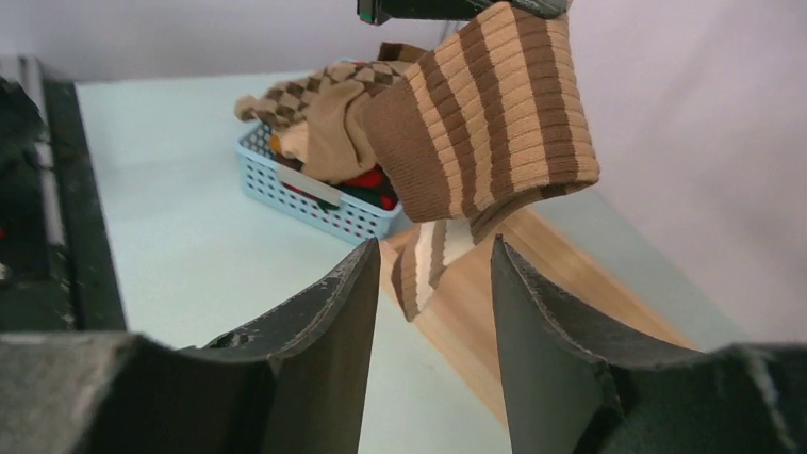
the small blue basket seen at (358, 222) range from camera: 538 mm
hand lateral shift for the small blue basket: 92 mm left
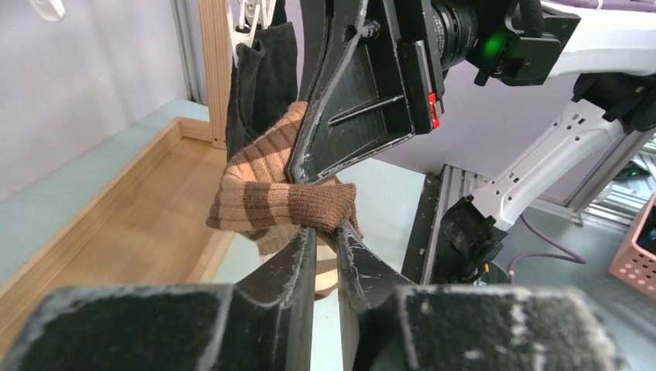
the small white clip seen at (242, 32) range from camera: 283 mm
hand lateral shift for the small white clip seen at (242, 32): 73 mm left
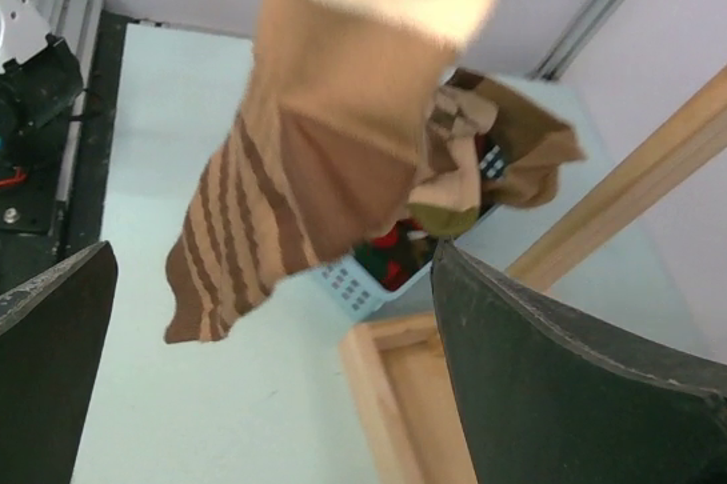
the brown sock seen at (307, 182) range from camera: 151 mm
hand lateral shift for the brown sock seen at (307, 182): 9 mm right
